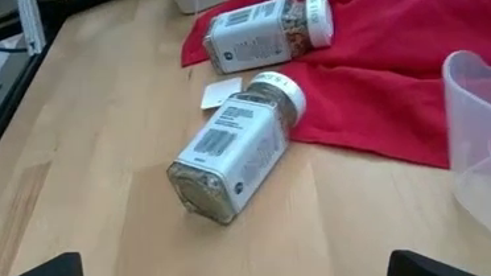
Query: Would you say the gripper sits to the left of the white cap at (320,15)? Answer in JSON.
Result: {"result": true}
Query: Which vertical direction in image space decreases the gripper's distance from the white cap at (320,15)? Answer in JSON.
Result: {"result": "up"}
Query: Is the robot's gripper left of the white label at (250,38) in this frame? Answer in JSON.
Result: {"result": true}
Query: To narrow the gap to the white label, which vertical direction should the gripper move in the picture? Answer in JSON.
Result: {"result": "up"}
